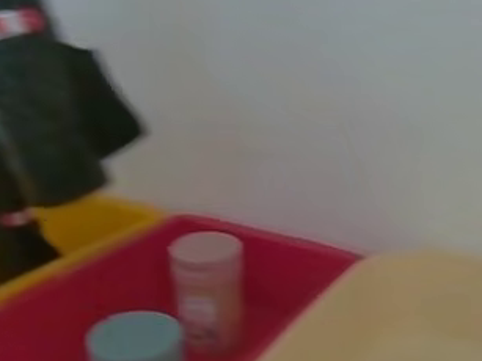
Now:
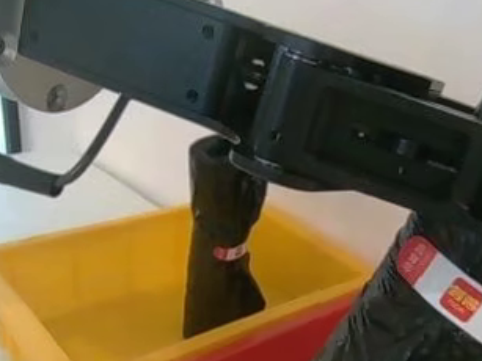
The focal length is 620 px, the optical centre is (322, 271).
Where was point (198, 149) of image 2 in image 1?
out of view
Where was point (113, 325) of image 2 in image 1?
out of view
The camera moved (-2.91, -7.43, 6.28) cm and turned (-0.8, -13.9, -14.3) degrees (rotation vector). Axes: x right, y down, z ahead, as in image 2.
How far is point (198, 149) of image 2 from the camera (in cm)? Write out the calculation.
Match in image 1: out of view, so can't triangulate
Depth by eye ≈ 40.1 cm
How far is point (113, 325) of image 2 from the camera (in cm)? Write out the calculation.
Match in image 1: out of view, so can't triangulate
Depth by eye ≈ 48.0 cm
